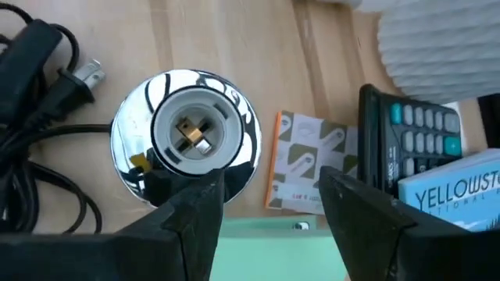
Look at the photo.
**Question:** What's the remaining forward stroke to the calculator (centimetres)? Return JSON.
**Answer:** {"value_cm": 9.8}

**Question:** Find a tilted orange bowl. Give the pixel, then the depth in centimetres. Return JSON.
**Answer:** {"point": null, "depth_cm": null}

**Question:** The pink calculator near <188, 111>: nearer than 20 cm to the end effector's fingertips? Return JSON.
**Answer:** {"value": null}

